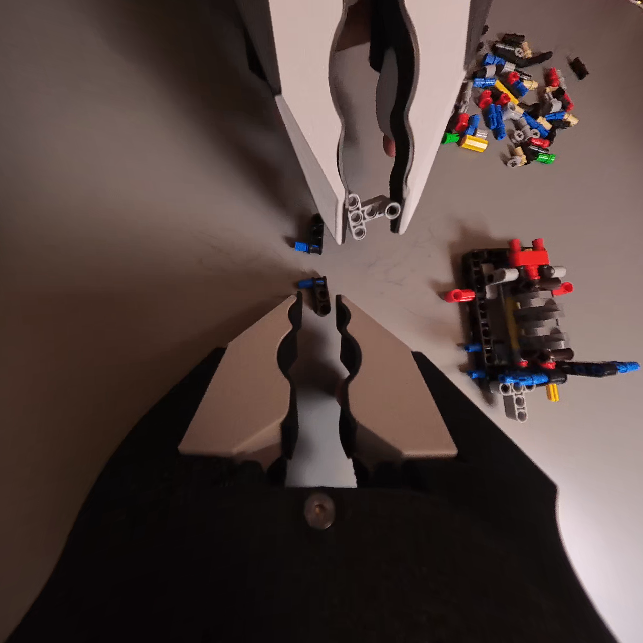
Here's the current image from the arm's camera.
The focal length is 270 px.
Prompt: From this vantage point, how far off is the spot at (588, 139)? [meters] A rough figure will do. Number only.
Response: 0.21

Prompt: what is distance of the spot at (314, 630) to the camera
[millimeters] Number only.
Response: 37

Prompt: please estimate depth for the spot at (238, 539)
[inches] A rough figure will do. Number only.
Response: 2

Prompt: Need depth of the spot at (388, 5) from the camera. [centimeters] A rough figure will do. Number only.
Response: 10

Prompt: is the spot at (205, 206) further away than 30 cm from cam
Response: No.

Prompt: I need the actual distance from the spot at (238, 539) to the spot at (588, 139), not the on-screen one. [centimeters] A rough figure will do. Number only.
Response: 33

